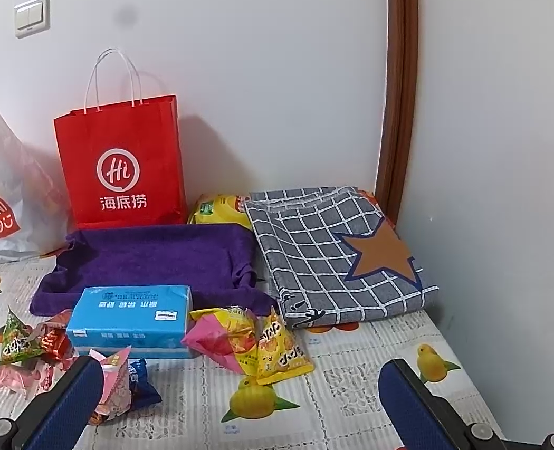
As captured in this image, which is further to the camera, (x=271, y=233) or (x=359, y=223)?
(x=359, y=223)

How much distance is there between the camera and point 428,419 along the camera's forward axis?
0.07m

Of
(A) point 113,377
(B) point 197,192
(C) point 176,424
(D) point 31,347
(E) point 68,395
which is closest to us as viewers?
(E) point 68,395

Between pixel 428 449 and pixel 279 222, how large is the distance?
22.20 inches

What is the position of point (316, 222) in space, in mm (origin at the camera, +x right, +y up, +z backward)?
(77, 5, -631)

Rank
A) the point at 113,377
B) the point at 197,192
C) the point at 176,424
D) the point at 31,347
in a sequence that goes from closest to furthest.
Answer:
the point at 113,377
the point at 176,424
the point at 31,347
the point at 197,192

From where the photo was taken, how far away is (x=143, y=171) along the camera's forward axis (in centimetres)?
54.5

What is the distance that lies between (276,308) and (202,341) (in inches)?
5.86

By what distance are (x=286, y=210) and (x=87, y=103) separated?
47.8cm

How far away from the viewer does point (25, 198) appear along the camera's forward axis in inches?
18.59

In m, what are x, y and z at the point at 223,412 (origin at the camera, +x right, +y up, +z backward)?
(-0.054, -0.199, -0.303)

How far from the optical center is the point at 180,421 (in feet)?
0.94

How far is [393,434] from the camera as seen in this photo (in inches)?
11.24

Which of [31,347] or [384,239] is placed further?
[384,239]

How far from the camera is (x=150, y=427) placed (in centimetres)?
27.2

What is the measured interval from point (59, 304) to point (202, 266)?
0.813 ft

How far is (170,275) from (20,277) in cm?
31.2

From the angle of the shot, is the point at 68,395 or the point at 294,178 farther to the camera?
the point at 294,178

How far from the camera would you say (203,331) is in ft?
1.13

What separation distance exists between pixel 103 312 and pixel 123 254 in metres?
0.23

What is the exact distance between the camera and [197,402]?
1.021ft

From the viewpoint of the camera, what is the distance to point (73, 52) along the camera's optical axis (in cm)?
51.2

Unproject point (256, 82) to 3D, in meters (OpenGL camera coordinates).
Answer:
(-0.036, 0.300, -0.634)
